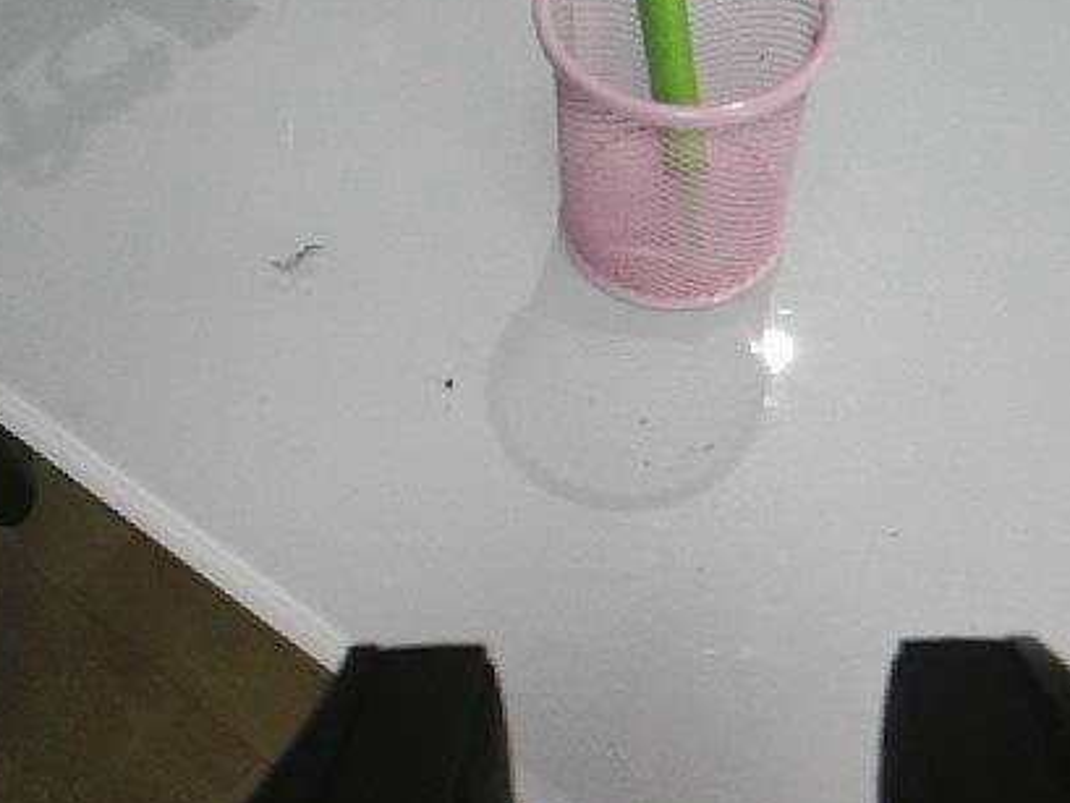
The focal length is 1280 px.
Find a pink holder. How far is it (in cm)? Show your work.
Pixel: (676, 192)
Opposite edges: (557, 122), (806, 93)
Span in the image = √((806 - 557)² + (122 - 93)²) = 251 px
True span ≈ 7.5 cm
Depth = focal length · true span / span in the image = 1280 · 7.5 / 251 = 38.2 cm
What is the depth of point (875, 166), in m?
0.480
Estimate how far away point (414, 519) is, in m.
0.400
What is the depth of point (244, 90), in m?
0.487
